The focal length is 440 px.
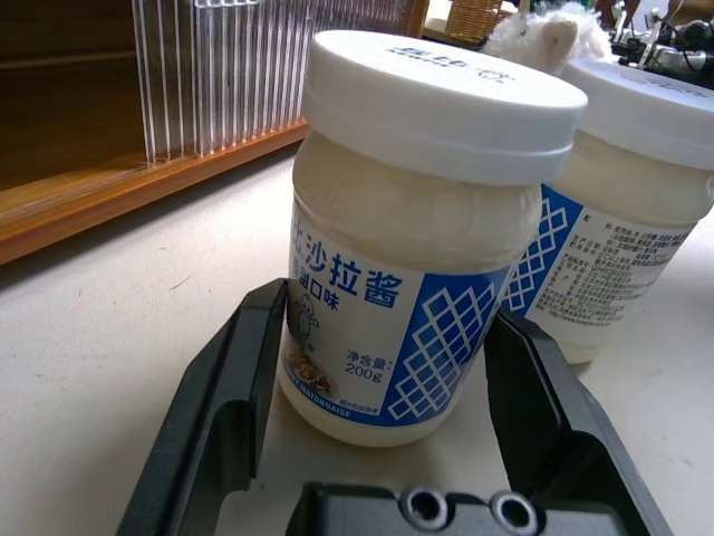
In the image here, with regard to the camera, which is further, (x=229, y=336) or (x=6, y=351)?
(x=6, y=351)

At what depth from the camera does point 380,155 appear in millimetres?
71

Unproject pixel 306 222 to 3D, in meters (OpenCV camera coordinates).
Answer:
(-0.010, -0.009, 0.088)

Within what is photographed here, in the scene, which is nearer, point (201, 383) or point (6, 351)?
point (201, 383)

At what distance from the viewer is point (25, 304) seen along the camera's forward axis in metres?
0.145

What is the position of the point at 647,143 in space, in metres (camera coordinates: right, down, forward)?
(0.076, -0.033, 0.113)

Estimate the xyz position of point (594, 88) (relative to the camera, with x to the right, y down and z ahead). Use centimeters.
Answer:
(6.5, -4.9, 12.0)

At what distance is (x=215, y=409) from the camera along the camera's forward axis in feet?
0.224

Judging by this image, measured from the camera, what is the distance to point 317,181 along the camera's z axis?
8.3cm

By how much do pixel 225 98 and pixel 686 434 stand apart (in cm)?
23.4

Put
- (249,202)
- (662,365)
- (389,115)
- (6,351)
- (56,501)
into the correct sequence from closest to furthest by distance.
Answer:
(389,115) → (56,501) → (6,351) → (662,365) → (249,202)

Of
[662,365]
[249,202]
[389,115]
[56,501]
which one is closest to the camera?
[389,115]

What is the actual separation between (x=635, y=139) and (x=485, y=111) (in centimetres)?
7.3

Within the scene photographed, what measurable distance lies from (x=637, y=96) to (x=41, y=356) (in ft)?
0.598

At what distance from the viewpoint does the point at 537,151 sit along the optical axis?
0.072 metres

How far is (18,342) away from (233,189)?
0.395ft

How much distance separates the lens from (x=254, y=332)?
0.281 ft

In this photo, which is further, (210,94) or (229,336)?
(210,94)

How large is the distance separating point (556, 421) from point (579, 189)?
0.255 feet

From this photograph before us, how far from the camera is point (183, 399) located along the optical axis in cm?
7.0

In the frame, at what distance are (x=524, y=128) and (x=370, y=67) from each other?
2.6 centimetres

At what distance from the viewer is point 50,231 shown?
0.158m

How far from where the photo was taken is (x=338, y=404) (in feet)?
0.351
